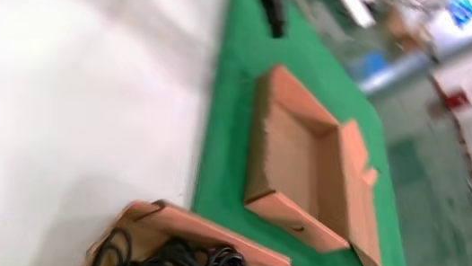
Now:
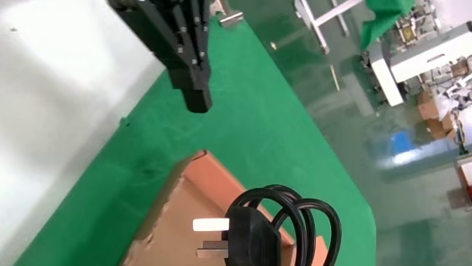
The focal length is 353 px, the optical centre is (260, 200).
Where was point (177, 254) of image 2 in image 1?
[273, 137]
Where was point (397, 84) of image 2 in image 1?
[366, 3]
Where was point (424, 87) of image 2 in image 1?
[392, 2]
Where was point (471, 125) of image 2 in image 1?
[441, 33]
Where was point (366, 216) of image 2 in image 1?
[373, 115]
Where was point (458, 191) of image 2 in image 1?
[435, 102]
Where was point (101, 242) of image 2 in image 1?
[237, 128]
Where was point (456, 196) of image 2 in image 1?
[433, 107]
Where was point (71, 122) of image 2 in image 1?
[193, 56]
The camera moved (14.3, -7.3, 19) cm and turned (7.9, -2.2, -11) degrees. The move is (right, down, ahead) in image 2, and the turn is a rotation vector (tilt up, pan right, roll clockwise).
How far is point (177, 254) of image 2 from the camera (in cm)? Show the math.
Same point in image 1: (273, 137)
Lens distortion: small
With the camera's turn undone = (273, 137) rotated by (-7.9, 2.2, 11) degrees = (293, 191)
Parallax in x = 293 - 177 = 116 px
Pixels from centre = 293 - 260 = 33 px
Depth = (focal length × move right - pixels from centre × move ahead) / parallax = (353 × 14.3 - 33 × 19) / 116 = (5047.9 - 627) / 116 = 4420.9 / 116 = 38.1 cm
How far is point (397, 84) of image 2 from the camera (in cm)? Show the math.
Same point in image 1: (366, 3)
Lens distortion: small
With the camera's turn undone = (366, 3) rotated by (-7.9, 2.2, 11) degrees = (404, 84)
Parallax in x = 404 - 397 = 7 px, too small to triangulate
Estimated depth ≈ 441.9 cm
